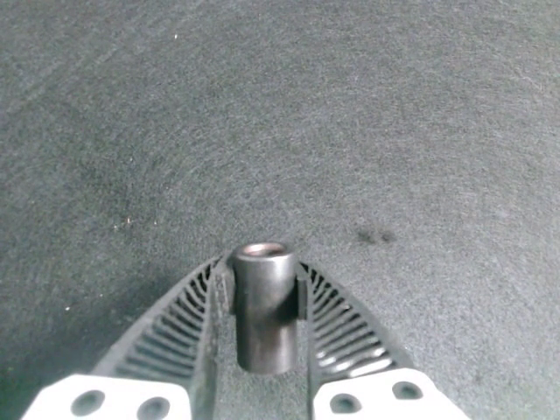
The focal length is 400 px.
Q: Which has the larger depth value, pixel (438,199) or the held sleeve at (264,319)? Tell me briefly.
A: Pixel (438,199) is more distant.
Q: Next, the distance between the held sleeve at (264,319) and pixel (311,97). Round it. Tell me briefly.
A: That's roughly 5 in.
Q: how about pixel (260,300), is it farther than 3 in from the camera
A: Yes.
